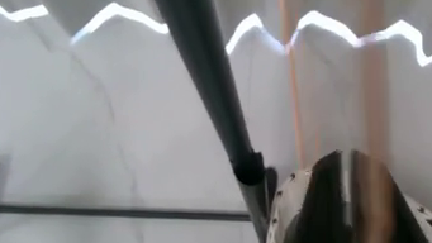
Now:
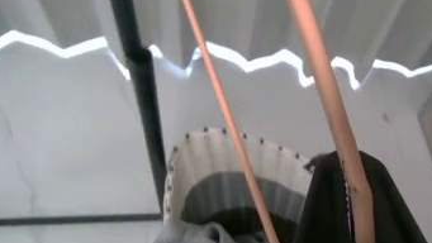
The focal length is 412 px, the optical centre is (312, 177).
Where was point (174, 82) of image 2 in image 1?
[273, 59]
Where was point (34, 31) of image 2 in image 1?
[133, 4]
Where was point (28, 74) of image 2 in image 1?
[127, 49]
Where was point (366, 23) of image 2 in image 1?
out of view
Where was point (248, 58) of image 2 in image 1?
[358, 34]
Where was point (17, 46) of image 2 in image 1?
[117, 18]
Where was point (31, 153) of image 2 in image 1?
[131, 139]
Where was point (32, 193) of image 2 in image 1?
[133, 180]
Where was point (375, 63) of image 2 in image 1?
out of view
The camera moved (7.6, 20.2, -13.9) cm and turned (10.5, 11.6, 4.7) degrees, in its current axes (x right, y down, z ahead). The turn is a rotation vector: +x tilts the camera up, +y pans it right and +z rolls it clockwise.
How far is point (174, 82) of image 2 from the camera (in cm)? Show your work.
Match in image 1: (273, 59)
Lens distortion: small
With the camera's turn undone = (273, 59) rotated by (-10.5, -11.6, -4.7) degrees = (182, 141)
Disparity in y = 141 - 82 = 59 px
Pixels from centre = 141 - 177 = -36 px
Depth = (focal length * move down - pixels from centre * move ahead) / disparity = (412 * 20.2 - (-36) * (-13.9)) / 59 = (8322.4 - 500.4) / 59 = 7822 / 59 = 132.6 cm
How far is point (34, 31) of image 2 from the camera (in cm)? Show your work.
Match in image 1: (133, 4)
Lens distortion: small
With the camera's turn undone = (133, 4) rotated by (-10.5, -11.6, -4.7) degrees = (25, 92)
Disparity in y = 92 - 31 = 61 px
Pixels from centre = 92 - 177 = -85 px
Depth = (focal length * move down - pixels from centre * move ahead) / disparity = (412 * 20.2 - (-85) * (-13.9)) / 61 = (8322.4 - 1181.5) / 61 = 7140.9 / 61 = 117.1 cm
